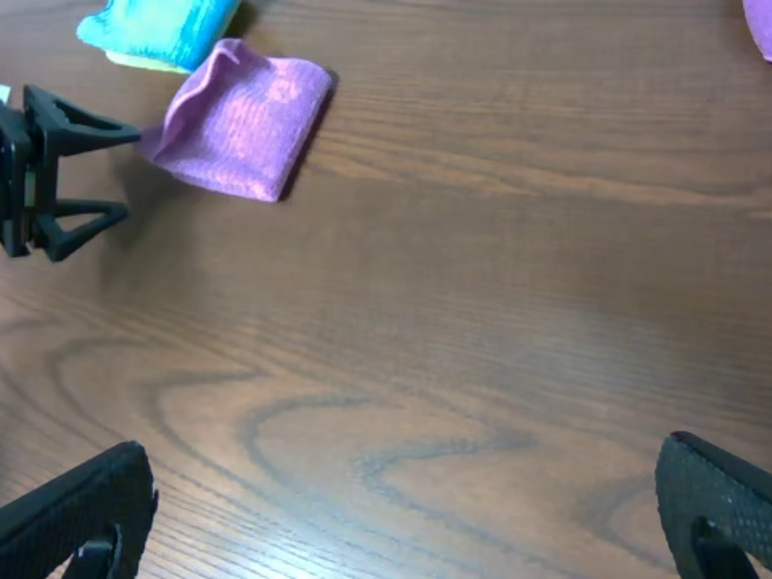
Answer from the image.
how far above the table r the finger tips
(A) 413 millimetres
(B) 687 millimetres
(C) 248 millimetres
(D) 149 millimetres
(C)
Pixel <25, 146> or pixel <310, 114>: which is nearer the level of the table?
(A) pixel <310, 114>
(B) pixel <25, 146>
(A)
